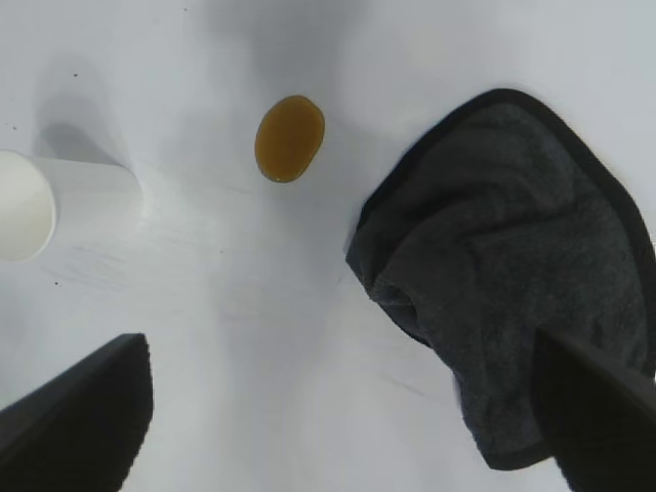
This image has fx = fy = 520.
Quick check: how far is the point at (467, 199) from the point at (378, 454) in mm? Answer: 155 mm.
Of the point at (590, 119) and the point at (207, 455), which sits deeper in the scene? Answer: The point at (207, 455).
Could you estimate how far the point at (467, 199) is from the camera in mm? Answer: 274 mm.
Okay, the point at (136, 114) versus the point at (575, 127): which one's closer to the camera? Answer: The point at (575, 127).
